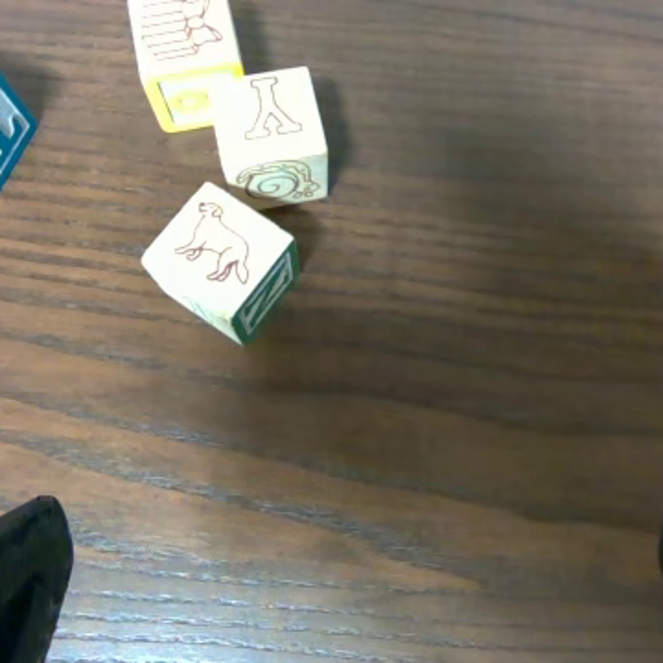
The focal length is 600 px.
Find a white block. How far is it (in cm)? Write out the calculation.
Location: (271, 137)
Endpoints: (259, 74), (282, 202)
Span in pixels = √((282 − 259)² + (202 − 74)²) = 130 px
Physical span ≈ 3.8 cm
Depth = focal length × physical span / span in pixels = 600 × 3.8 / 130 = 17.5 cm
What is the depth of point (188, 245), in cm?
15.9
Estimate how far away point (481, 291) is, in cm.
19.2
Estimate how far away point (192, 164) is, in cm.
19.8
